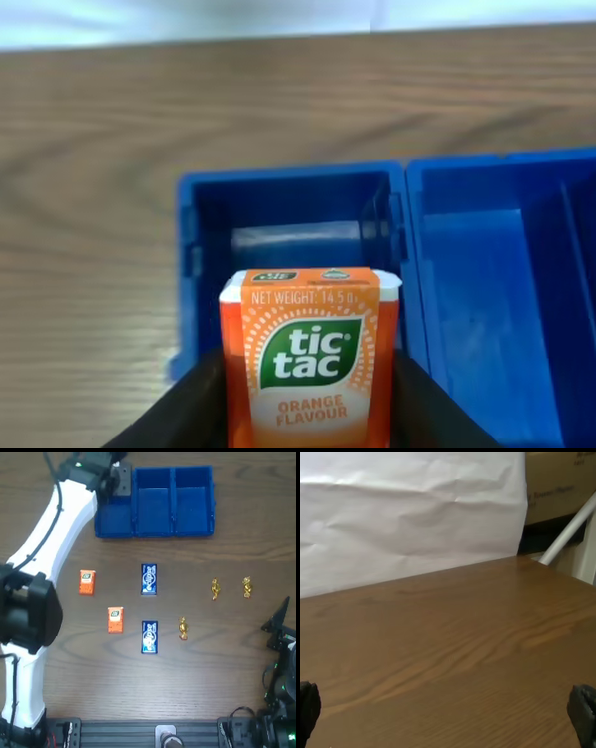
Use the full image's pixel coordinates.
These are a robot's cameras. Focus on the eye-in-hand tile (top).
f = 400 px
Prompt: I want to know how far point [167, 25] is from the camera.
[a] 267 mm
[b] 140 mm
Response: [a] 267 mm

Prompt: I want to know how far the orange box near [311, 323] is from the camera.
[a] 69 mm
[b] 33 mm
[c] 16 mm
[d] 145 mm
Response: [a] 69 mm

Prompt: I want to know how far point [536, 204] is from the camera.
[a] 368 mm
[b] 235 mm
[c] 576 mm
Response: [b] 235 mm

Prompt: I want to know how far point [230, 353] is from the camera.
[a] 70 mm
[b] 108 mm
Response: [a] 70 mm

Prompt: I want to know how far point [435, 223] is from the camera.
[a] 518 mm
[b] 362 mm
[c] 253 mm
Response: [c] 253 mm

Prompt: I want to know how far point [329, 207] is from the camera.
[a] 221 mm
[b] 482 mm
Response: [a] 221 mm

